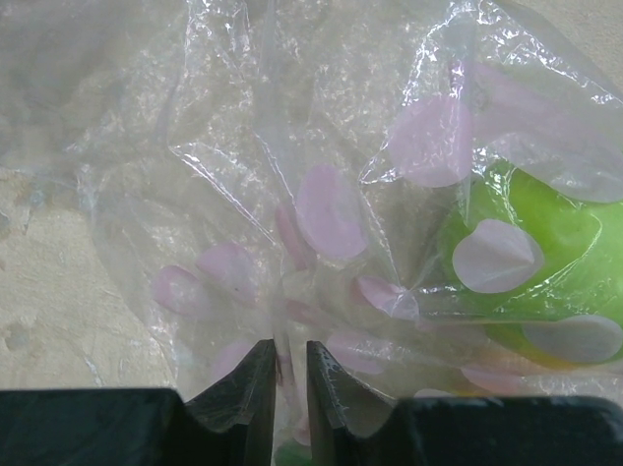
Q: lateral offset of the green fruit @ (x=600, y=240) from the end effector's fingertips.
Right by 84 millimeters.
